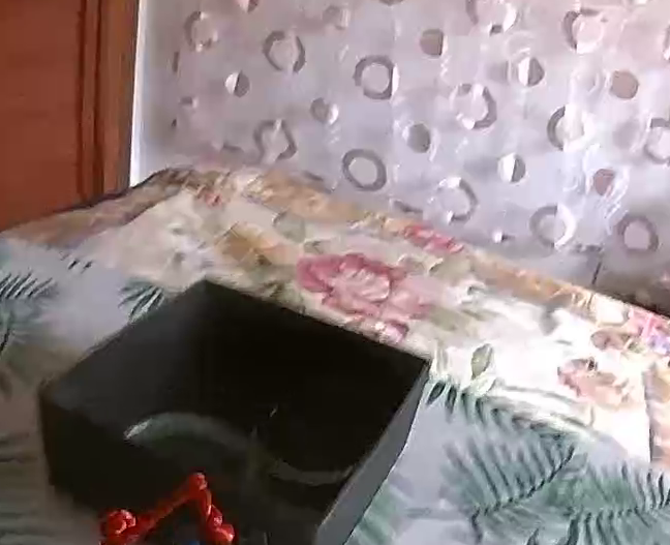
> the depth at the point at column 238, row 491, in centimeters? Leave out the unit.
20.1
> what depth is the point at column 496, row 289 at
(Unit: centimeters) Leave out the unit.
128.4
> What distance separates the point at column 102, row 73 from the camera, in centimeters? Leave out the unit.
132.1
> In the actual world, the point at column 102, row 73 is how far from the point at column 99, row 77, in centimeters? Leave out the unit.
1.2
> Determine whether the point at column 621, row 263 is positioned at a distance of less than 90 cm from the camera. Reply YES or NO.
NO
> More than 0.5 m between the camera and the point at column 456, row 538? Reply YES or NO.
NO
